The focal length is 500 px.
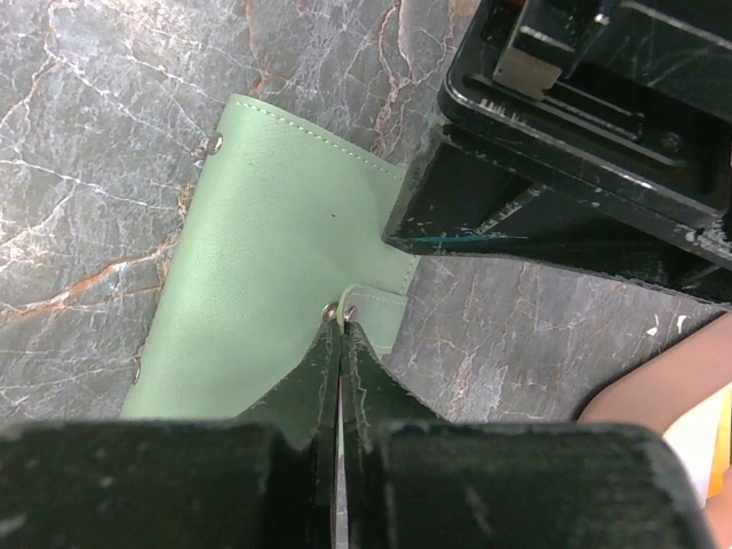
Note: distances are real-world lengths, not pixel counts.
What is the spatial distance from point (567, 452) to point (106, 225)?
14.3cm

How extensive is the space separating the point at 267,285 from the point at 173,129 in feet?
0.178

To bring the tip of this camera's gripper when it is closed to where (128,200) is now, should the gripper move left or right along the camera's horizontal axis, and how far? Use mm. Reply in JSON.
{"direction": "left", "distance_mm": 63}

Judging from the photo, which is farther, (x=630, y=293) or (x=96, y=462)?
(x=630, y=293)

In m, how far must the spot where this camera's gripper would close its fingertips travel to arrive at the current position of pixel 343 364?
0.041

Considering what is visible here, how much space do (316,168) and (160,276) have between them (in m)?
0.059

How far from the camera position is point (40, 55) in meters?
0.127

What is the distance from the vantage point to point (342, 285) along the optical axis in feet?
0.536

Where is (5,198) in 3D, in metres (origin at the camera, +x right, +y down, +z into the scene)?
(-0.097, -0.021, 0.128)

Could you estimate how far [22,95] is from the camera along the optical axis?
0.416ft

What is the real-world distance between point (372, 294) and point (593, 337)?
141 mm

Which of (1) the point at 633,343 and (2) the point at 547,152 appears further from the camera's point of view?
(1) the point at 633,343

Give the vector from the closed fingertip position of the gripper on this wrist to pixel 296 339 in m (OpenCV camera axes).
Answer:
(-0.015, 0.004, 0.010)

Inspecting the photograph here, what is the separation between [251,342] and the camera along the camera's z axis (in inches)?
6.02

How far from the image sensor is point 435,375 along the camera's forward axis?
20.8cm

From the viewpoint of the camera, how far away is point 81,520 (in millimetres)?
29

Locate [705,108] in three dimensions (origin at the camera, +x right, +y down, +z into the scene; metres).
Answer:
(0.052, -0.025, 0.077)

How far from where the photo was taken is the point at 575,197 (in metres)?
0.088

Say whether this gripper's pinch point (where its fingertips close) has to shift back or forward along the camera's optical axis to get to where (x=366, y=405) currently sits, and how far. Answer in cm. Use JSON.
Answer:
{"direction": "back", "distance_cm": 6.5}

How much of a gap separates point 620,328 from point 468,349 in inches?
3.92

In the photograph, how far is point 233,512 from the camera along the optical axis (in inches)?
1.17

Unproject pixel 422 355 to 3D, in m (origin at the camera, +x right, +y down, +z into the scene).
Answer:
(0.023, 0.033, 0.203)

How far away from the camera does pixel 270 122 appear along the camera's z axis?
150 millimetres

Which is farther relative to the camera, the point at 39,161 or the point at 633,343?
the point at 633,343

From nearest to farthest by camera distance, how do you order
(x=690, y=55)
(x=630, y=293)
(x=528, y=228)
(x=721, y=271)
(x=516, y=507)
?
(x=516, y=507), (x=690, y=55), (x=721, y=271), (x=528, y=228), (x=630, y=293)

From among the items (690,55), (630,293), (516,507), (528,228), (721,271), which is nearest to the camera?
(516,507)
